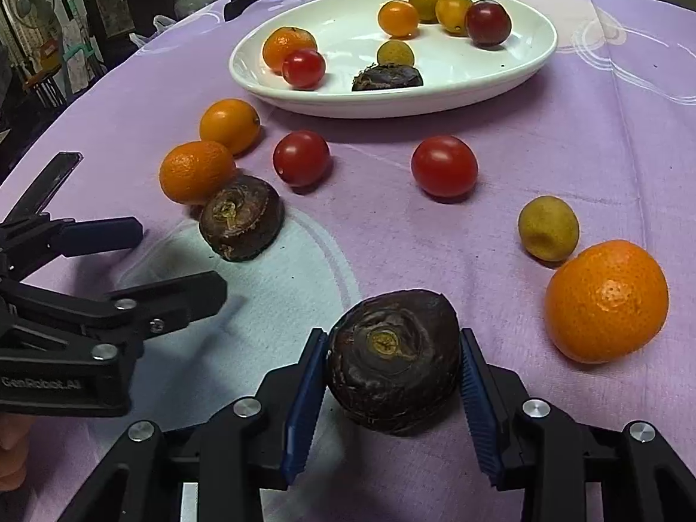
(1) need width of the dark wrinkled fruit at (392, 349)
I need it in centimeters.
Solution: 4.0 cm
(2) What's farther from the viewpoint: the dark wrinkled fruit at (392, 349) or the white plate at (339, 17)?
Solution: the white plate
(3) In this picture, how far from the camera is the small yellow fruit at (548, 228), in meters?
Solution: 0.136 m
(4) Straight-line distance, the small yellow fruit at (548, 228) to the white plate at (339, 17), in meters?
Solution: 0.317 m
